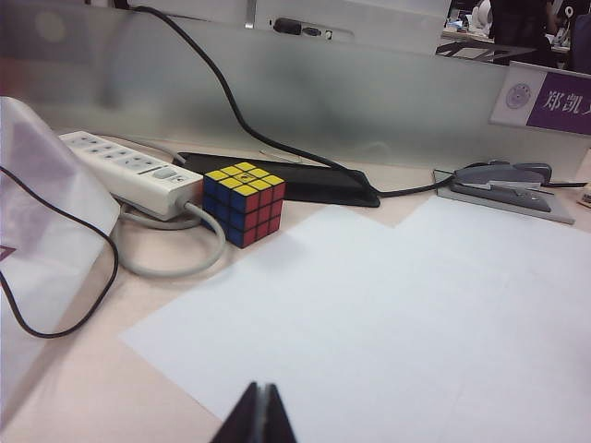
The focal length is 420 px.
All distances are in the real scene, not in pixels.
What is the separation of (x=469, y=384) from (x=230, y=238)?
0.237 metres

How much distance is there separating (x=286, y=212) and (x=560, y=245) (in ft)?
1.071

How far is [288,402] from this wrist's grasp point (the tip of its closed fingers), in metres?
0.185

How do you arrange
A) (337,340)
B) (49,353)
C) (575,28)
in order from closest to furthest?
(49,353) → (337,340) → (575,28)

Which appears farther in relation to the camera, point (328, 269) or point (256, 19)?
point (256, 19)

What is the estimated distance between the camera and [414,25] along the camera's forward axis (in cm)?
67.1

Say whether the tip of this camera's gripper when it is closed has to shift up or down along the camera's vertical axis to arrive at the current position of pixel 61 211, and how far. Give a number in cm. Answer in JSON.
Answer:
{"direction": "up", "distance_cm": 4.6}

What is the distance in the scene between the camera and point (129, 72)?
549 mm

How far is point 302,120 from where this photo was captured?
0.609 m

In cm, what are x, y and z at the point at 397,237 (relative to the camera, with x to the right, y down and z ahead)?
(10.4, 1.7, 46.2)

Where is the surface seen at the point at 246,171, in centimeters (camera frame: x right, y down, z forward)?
(-5.7, -5.1, 41.5)

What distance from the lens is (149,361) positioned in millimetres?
275

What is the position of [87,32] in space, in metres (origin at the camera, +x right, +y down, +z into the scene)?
(-0.267, -0.234, 0.519)

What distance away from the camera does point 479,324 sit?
355 millimetres

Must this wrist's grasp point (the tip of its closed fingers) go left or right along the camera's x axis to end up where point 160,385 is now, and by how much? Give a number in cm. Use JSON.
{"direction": "left", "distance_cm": 7.9}

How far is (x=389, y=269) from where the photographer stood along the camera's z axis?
0.406 metres

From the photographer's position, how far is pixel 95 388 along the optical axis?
0.253 metres

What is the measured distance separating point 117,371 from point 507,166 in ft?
1.730

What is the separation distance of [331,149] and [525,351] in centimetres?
39.4

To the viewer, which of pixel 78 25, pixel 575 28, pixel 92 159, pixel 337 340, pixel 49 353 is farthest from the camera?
pixel 575 28

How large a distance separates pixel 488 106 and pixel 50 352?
0.606m

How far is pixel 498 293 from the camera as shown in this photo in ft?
1.306

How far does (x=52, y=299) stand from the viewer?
0.277 m

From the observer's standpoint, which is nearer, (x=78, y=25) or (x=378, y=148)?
(x=78, y=25)

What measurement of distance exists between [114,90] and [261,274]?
363mm

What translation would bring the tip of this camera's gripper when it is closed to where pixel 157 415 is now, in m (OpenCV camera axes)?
(-0.075, 0.074, 0.149)
